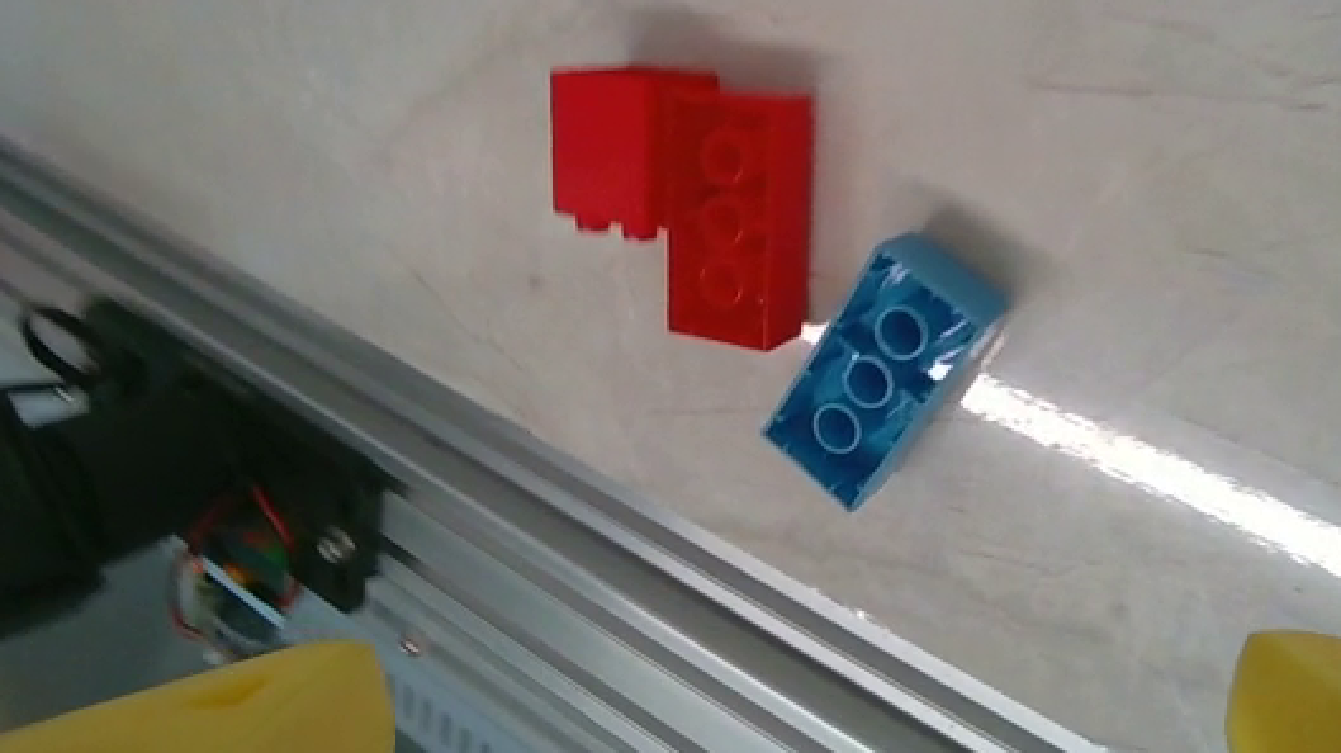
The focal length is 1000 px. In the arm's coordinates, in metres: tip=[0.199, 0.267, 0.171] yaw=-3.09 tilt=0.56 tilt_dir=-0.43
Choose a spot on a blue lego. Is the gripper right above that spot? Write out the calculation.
Blue lego: pixel (883, 363)
Spot straight below the gripper: (1139, 335)
Error right in the image ≈ -0.055 m
Error up in the image ≈ -0.008 m
Image right, in the arm's axes = (cos(yaw), sin(yaw)) = (cos(-3.09), sin(-3.09)) = (-0.999, -0.052)
Image up, in the arm's axes = (-sin(yaw), cos(yaw)) = (0.052, -0.999)
Move = error right * image right + error up * image up = -0.055 * (-0.999, -0.052) + (-0.008) * (0.052, -0.999) = (0.055, 0.011) m
Goal = tip + move = (0.199, 0.267) + (0.055, 0.011) = (0.254, 0.278) m
Length of the move = sqrt(0.055^2 + 0.011^2) = 0.056 m
Lined up (within 0.02 m)? 0.056 >= 0.02, so no
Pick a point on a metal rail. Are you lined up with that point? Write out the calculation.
Metal rail: pixel (624, 564)
Spot straight below the gripper: (1139, 335)
Error right in the image ≈ -0.161 m
Error up in the image ≈ -0.096 m
Image right, in the arm's axes = (cos(yaw), sin(yaw)) = (cos(-3.09), sin(-3.09)) = (-0.999, -0.052)
Image up, in the arm's axes = (-sin(yaw), cos(yaw)) = (0.052, -0.999)
Move = error right * image right + error up * image up = -0.161 * (-0.999, -0.052) + (-0.096) * (0.052, -0.999) = (0.156, 0.104) m
Goal = tip + move = (0.199, 0.267) + (0.156, 0.104) = (0.355, 0.371) m
Length of the move = sqrt(0.156^2 + 0.104^2) = 0.187 m
Lined up (within 0.02 m)? 0.187 >= 0.02, so no
